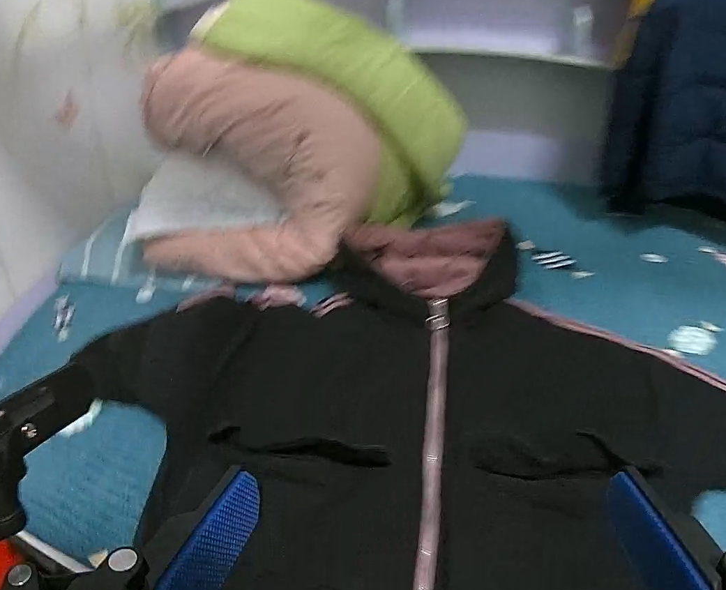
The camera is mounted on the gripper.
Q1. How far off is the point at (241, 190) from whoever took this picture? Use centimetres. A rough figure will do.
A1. Approx. 89 centimeters.

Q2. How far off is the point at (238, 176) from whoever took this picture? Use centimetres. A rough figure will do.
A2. Approx. 89 centimeters.

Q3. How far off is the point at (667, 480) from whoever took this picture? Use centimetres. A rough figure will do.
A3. Approx. 43 centimeters.

